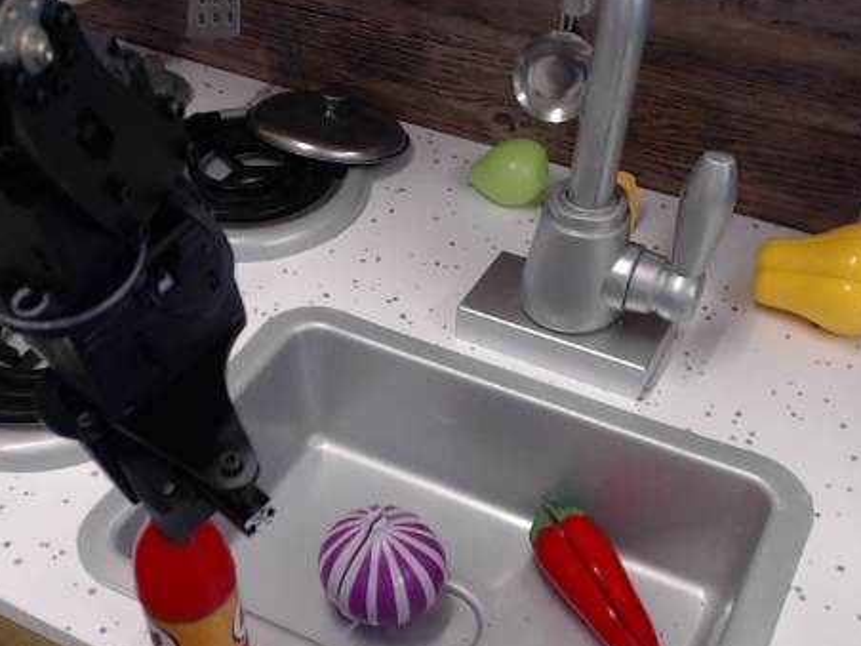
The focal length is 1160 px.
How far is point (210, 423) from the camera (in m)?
0.289
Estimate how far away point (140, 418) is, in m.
0.292
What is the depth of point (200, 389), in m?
0.295
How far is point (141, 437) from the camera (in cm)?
28.9
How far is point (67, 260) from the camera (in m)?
0.243
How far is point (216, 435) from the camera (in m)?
0.287
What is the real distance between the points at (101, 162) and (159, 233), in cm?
3.7
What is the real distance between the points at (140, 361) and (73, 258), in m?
0.045
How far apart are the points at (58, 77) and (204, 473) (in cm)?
10.5
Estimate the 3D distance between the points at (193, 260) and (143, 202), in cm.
3.0
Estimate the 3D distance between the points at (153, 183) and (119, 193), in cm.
1.3
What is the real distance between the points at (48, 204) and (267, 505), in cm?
10.0
